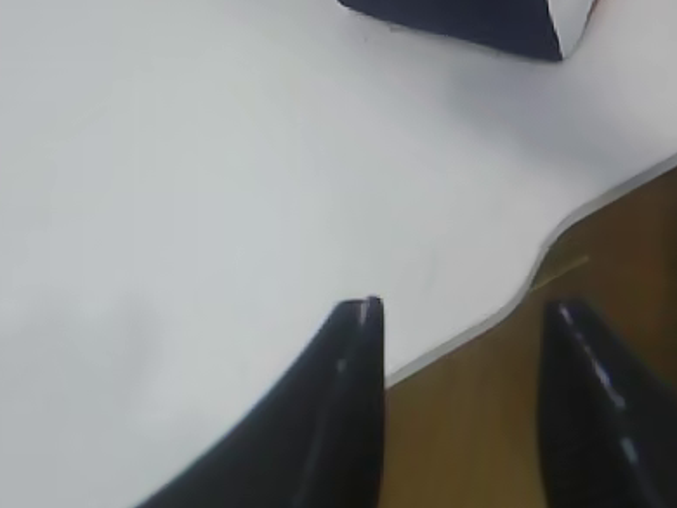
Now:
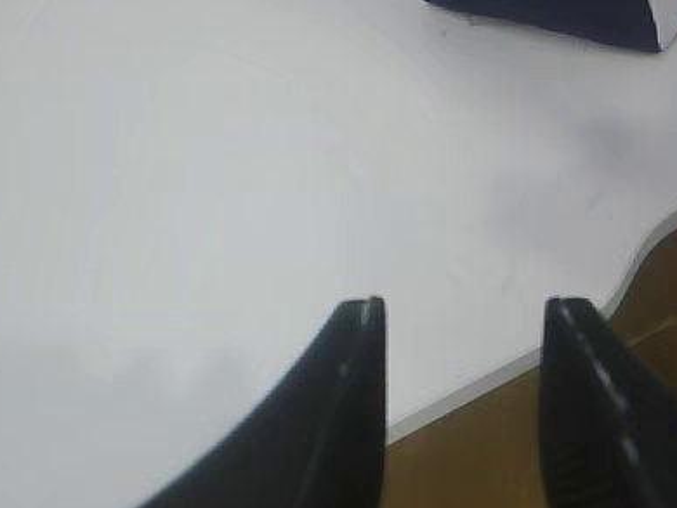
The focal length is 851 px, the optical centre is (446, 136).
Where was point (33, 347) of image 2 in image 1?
out of view
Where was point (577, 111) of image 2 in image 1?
[490, 117]
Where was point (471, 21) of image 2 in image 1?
[392, 28]
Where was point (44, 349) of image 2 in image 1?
[3, 354]
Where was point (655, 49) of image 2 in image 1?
[558, 58]
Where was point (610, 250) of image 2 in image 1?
[519, 247]
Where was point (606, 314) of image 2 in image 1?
[517, 304]
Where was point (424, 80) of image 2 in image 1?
[350, 87]
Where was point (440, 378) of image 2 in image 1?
hidden
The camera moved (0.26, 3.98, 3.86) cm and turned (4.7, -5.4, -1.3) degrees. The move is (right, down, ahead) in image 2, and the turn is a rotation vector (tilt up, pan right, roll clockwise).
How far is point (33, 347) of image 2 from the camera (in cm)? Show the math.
Match in image 1: out of view, so can't triangulate
Depth ≈ 37.7 cm
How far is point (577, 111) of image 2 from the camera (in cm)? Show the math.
Match in image 1: (490, 117)
Lens distortion: small
Corrected for the turn = (490, 117) rotated by (-4.7, 5.4, 1.3) degrees = (571, 189)
Disparity in y = 189 - 111 = 78 px
Pixels from centre = 189 - 136 = 53 px
Depth = (focal length × move down - pixels from centre × move ahead) / disparity = (851 × 3.98 - 53 × 3.86) / 78 = (3386.98 - 204.58) / 78 = 3182.4 / 78 = 40.8 cm
